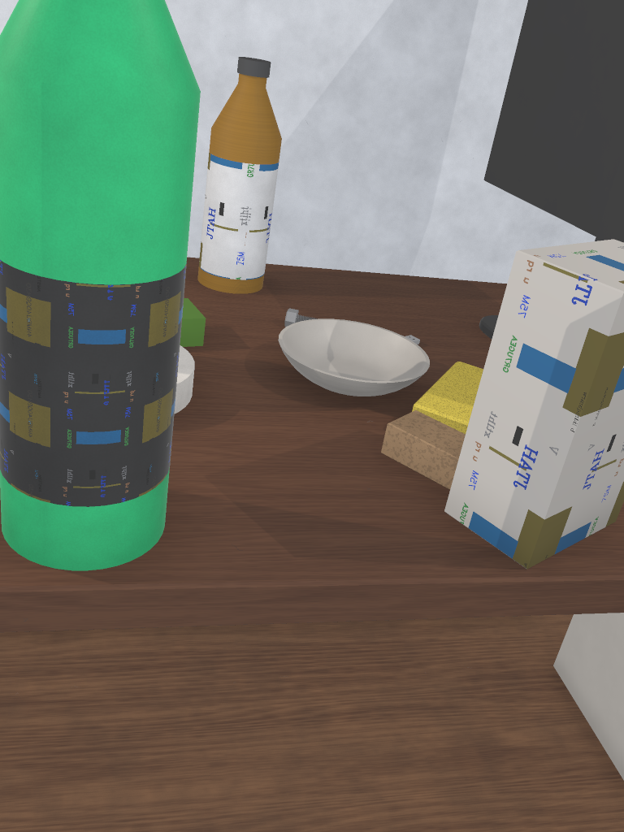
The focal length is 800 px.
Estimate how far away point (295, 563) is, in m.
0.445
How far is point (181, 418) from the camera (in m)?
0.569
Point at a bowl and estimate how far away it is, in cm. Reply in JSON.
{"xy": [353, 356], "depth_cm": 70.0}
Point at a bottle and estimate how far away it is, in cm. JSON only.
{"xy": [240, 185], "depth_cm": 76.0}
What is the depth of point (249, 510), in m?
0.482
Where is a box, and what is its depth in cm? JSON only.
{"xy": [548, 406], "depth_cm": 43.8}
